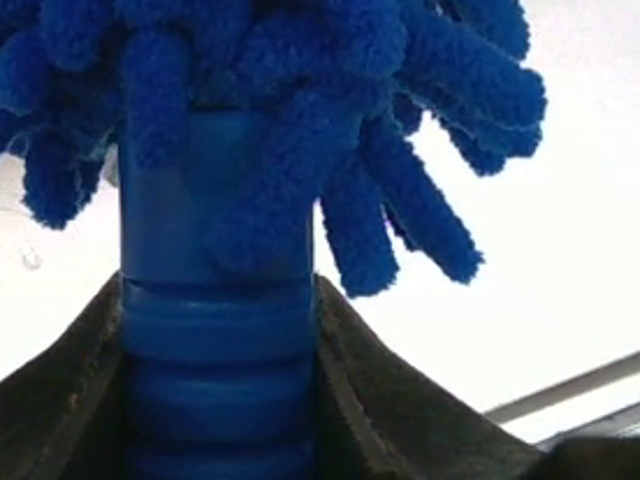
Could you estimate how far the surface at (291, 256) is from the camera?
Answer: approximately 110 mm
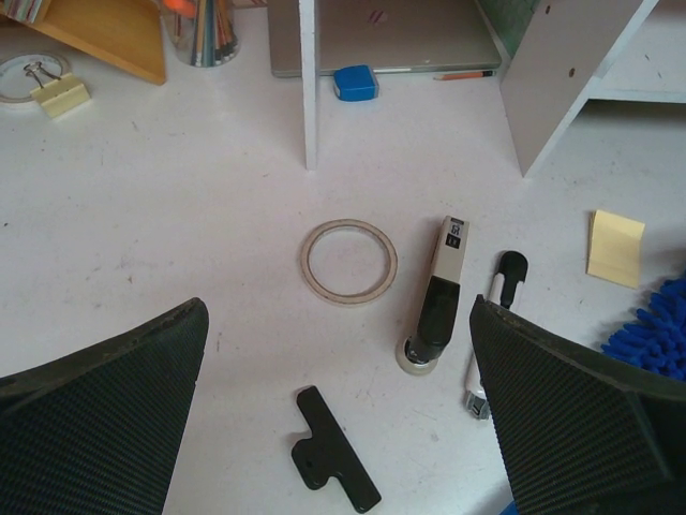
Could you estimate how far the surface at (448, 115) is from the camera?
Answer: approximately 518 mm
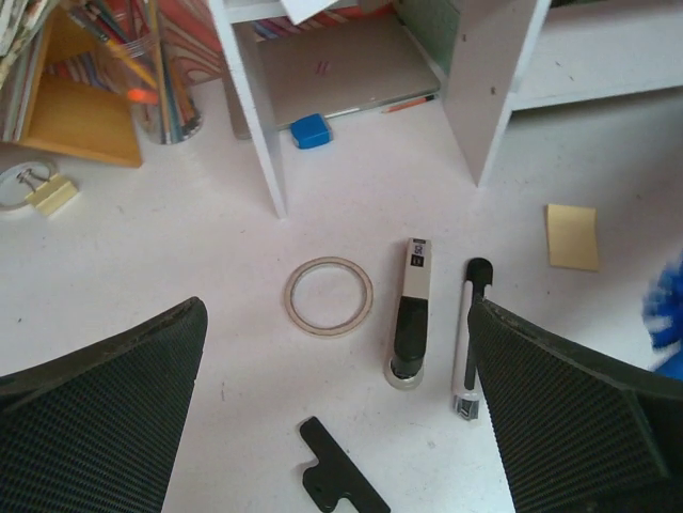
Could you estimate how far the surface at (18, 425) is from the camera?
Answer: approximately 61 mm
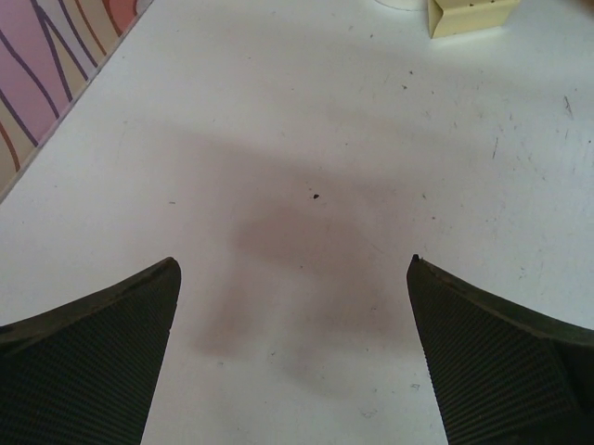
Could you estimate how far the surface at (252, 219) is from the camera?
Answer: approximately 211 mm
